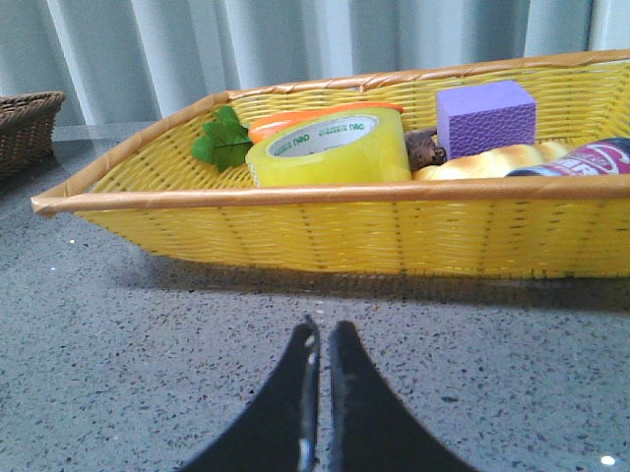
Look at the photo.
Is the right half of the image free of the part of the yellow basket @ (524,226)? no
Taking max over x of the image's centre point and the yellow basket @ (524,226), which would be picked, the centre or the object? the object
